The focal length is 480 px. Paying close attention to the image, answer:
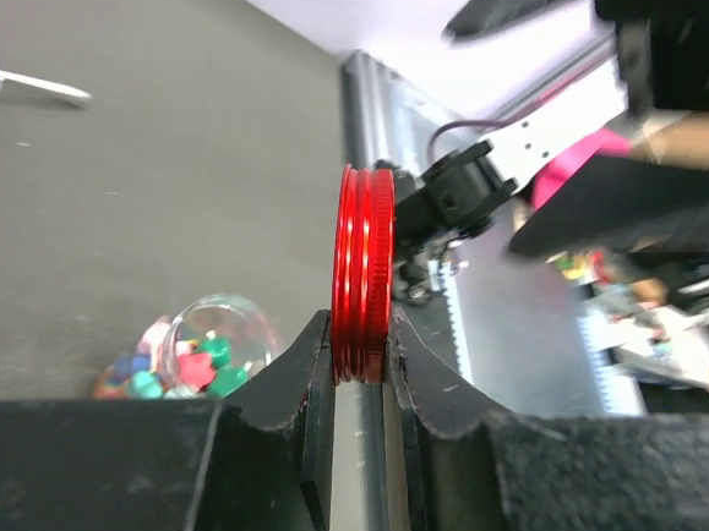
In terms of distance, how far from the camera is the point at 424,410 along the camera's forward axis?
7.3 centimetres

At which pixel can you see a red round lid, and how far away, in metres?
(364,268), 0.111 metres

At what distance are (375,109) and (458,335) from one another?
33.4 centimetres

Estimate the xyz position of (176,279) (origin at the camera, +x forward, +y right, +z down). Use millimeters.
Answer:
(380, -141, 11)

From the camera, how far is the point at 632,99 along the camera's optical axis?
0.20 metres

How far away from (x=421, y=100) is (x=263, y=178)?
1.308 feet

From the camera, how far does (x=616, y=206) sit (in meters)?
0.19

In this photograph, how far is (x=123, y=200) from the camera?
378mm

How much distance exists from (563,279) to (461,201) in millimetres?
462

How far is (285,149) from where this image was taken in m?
0.53

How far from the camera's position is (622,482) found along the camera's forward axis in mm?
30

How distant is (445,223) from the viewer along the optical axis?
51.4cm

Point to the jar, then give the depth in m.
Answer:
(197, 348), 0.282 m

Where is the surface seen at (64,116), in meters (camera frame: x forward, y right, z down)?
(0.374, -0.231, -0.118)

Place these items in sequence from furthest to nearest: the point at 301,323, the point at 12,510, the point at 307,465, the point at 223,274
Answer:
the point at 301,323 > the point at 223,274 > the point at 307,465 > the point at 12,510

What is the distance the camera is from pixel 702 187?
0.579ft

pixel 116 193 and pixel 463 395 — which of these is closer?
pixel 463 395

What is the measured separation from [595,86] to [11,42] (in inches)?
19.97

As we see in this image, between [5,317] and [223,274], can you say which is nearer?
[5,317]
